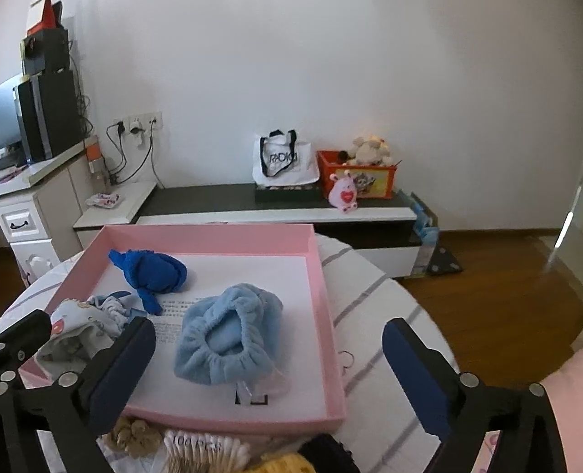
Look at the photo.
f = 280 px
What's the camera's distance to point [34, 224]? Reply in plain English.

It's 831 mm away.

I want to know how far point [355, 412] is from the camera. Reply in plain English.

I'd estimate 214 mm.

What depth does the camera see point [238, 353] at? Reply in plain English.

That's 194 mm.

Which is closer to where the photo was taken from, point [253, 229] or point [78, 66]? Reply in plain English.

Point [253, 229] sits closer.

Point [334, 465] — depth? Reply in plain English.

Depth: 152 mm.

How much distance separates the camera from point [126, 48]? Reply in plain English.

Around 1007 mm.

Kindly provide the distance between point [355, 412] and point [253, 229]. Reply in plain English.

Somewhere around 265 mm.

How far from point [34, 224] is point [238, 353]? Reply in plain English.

Roughly 1246 mm in a straight line.

